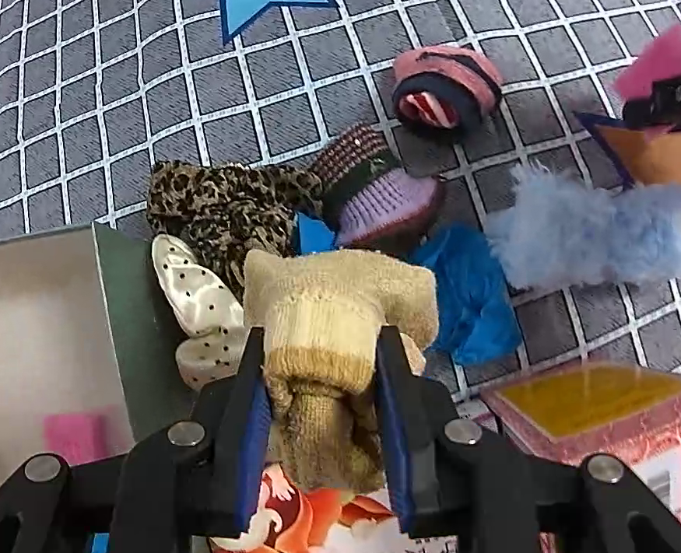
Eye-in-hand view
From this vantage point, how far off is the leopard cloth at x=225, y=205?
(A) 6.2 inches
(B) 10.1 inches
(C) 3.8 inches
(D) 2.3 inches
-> B
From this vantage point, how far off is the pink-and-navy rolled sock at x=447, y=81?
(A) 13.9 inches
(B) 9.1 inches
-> B
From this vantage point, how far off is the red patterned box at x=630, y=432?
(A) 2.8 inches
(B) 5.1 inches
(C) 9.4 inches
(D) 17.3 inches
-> B
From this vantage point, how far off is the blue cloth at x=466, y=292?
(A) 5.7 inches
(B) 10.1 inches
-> B
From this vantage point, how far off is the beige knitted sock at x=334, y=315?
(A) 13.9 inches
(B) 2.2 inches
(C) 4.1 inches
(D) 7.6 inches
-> C
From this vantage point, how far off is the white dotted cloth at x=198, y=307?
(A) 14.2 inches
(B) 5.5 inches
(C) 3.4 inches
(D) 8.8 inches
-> D
